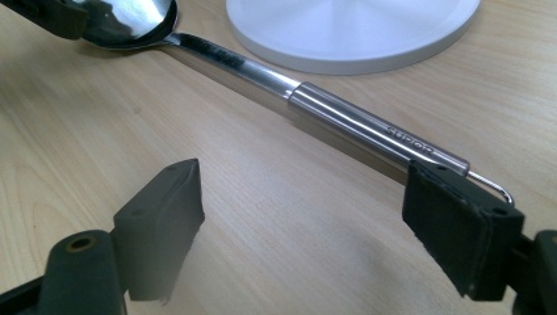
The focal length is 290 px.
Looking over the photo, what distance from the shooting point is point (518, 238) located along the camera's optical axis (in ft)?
0.207

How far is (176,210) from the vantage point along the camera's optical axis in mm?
76

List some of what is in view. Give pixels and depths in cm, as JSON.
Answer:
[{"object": "handle", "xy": [355, 121], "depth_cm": 15.5}]

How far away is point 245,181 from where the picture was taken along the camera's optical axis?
0.520 ft

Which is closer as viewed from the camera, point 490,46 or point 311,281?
point 311,281

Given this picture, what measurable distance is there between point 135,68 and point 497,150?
9.94 inches

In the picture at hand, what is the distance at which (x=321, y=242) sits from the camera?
0.443ft

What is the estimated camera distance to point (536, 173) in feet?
0.460

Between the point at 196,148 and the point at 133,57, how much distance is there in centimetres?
12.4

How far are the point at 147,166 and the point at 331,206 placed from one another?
112 millimetres

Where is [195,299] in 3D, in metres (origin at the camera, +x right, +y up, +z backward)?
(-0.037, -0.064, -0.128)

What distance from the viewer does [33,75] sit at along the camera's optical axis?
243 millimetres

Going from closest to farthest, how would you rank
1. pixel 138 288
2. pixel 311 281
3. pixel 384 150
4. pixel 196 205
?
pixel 138 288
pixel 196 205
pixel 311 281
pixel 384 150

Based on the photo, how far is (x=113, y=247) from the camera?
0.063 m

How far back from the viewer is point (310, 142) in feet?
0.550

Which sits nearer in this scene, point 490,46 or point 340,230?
point 340,230

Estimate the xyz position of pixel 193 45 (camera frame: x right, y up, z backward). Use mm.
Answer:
(-65, 86, -220)

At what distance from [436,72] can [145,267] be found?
197 mm
